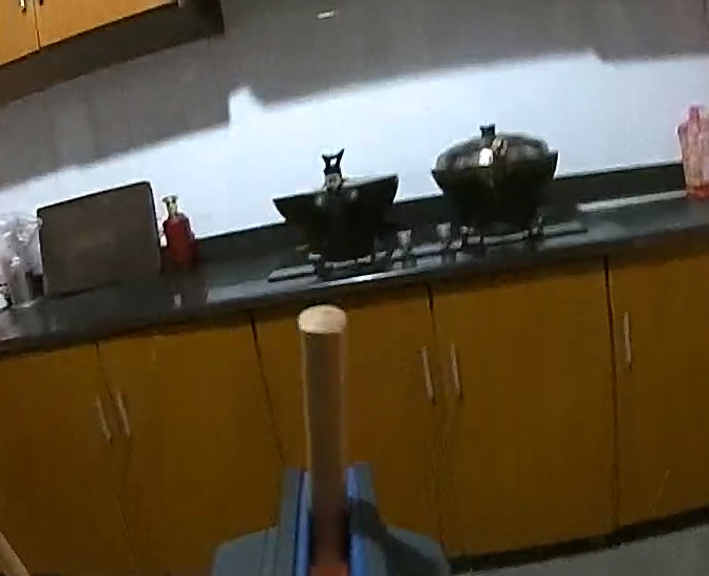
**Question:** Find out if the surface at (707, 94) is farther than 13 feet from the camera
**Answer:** no

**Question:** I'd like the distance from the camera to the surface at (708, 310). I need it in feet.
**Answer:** 4.1

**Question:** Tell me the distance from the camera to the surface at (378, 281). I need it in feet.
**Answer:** 4.3

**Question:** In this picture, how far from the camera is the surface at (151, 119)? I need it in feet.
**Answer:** 6.1

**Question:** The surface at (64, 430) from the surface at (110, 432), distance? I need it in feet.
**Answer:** 0.4

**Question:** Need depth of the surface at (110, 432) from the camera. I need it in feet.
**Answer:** 4.7

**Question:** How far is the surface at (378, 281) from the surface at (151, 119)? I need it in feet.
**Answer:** 3.3

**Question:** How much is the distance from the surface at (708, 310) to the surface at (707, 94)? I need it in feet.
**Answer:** 2.7

